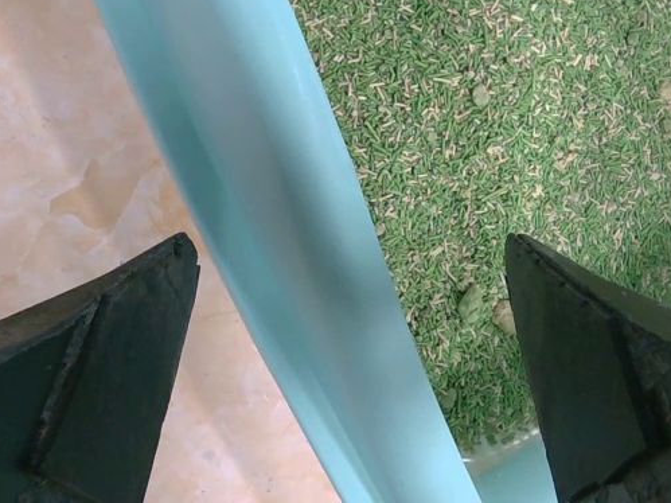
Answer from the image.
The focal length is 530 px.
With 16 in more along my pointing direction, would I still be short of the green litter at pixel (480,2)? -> no
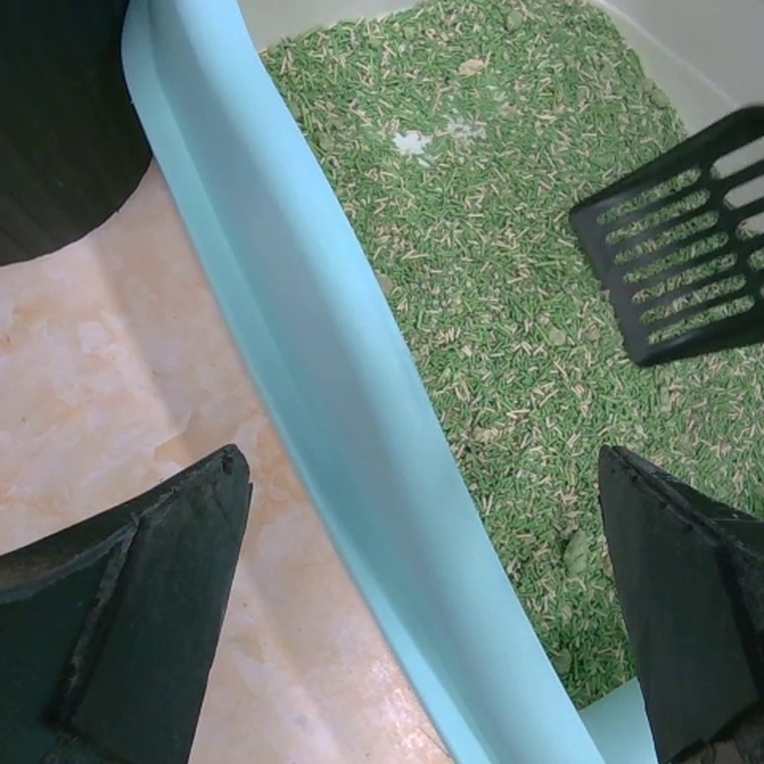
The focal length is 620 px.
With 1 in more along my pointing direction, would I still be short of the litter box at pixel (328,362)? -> yes
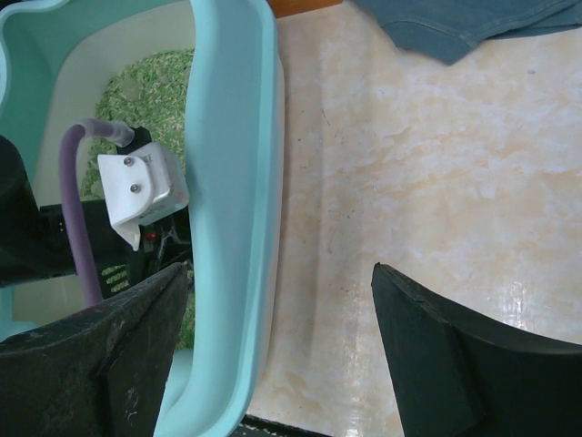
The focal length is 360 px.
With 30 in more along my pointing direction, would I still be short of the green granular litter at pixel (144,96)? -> no
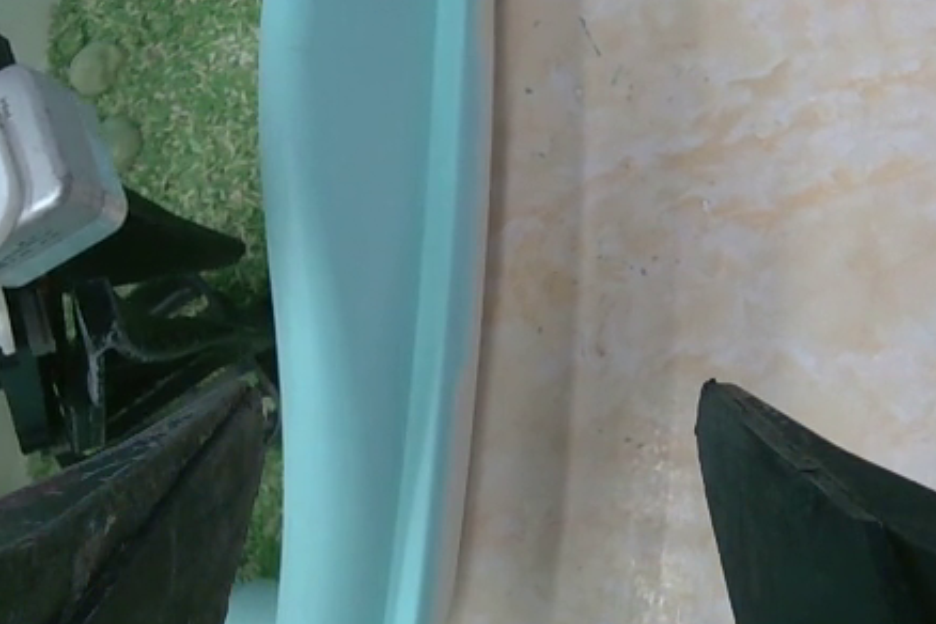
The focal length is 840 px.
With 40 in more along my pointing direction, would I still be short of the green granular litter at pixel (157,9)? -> no
